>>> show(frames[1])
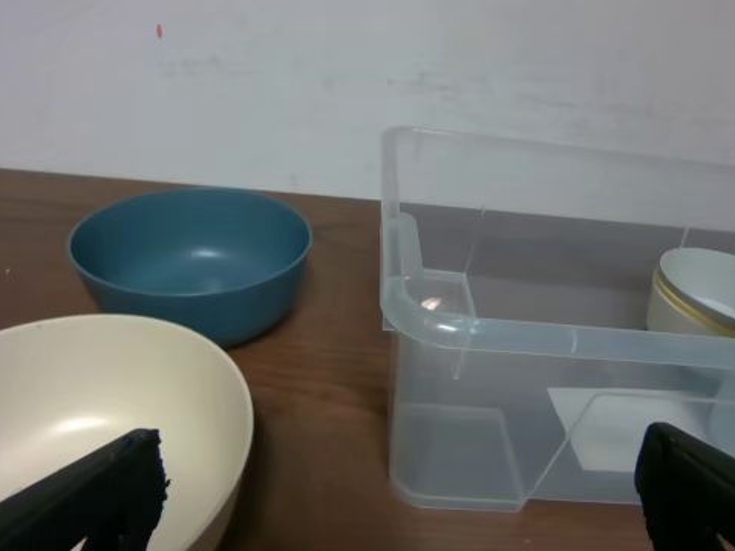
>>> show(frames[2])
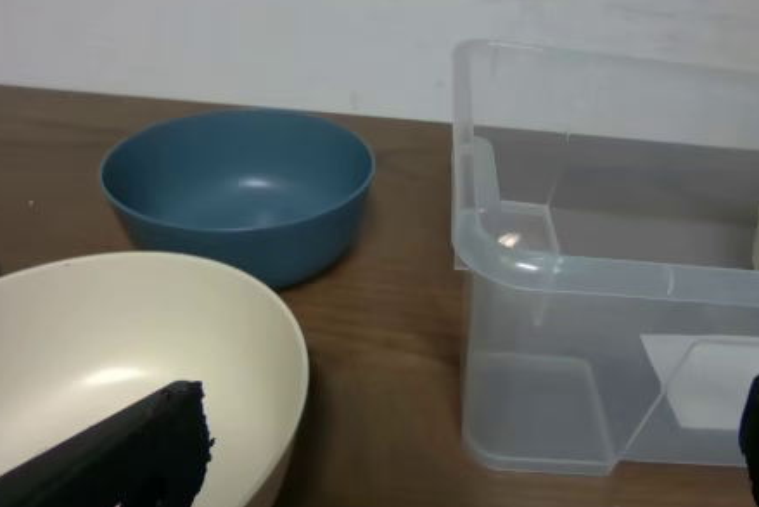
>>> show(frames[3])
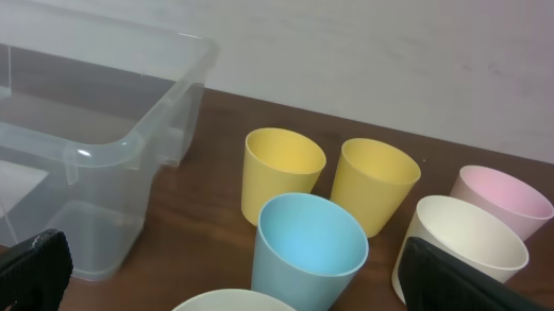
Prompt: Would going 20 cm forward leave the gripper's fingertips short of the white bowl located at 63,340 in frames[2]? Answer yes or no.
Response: no

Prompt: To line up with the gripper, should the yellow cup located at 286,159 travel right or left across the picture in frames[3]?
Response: left

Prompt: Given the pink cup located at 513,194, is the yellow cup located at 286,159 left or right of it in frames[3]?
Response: left

